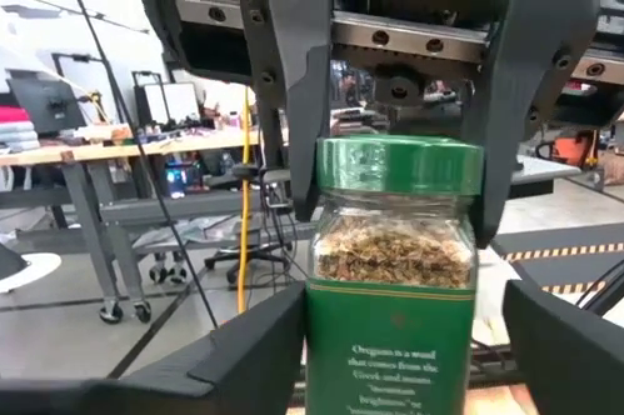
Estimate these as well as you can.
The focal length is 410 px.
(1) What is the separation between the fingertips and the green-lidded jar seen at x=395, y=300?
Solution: 0.7in
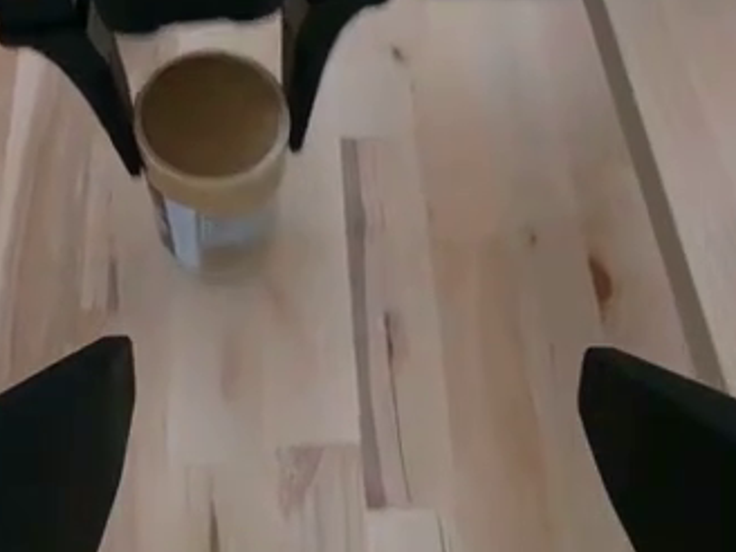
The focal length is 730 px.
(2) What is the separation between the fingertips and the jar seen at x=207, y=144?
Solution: 7.1in
